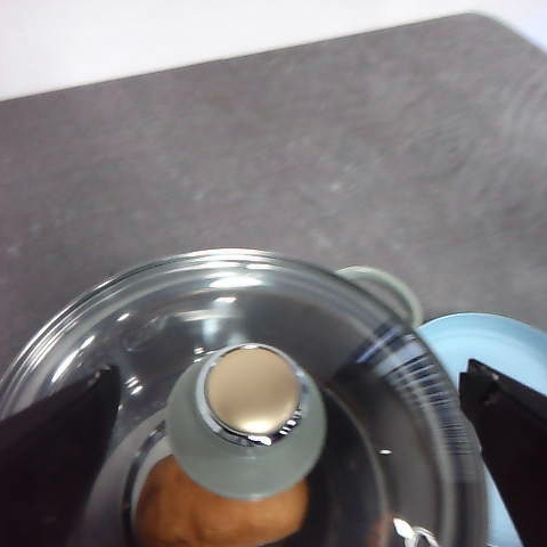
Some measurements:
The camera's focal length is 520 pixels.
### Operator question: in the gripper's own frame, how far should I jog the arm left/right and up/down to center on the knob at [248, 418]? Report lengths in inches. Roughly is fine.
left: 1, down: 2

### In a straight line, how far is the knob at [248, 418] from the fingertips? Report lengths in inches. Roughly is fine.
3

